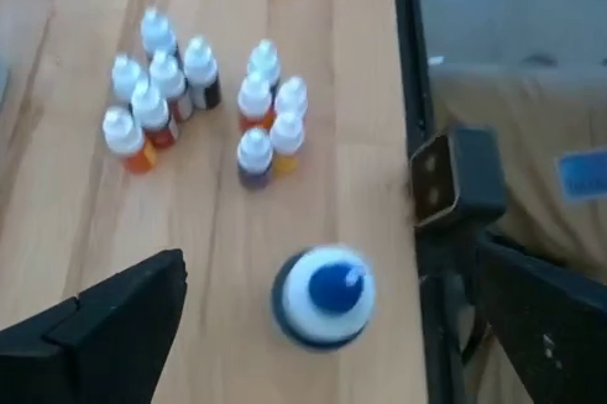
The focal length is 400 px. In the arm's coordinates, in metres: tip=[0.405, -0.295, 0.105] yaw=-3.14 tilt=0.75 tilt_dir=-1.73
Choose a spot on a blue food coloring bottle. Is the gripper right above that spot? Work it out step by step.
Blue food coloring bottle: pixel (323, 295)
Where the gripper would land: (321, 261)
Offset right in the image ≈ 0.000 m
Offset up in the image ≈ -0.010 m
Image right, in the arm's axes = (cos(yaw), sin(yaw)) = (cos(-3.14), sin(-3.14)) = (-1.000, -0.002)
Image up, in the arm's axes = (-sin(yaw), cos(yaw)) = (0.002, -1.000)
Move = offset right × image right + offset up × image up = 0.000 × (-1.000, -0.002) + (-0.010) × (0.002, -1.000) = (0.000, 0.010) m
Target = tip + move = (0.405, -0.295) + (0.000, 0.010) = (0.405, -0.285) m
Length of the move = √(0.000² + 0.010²) = 0.010 m
Lined up (within 0.02 m)? 0.010 < 0.02, so yes
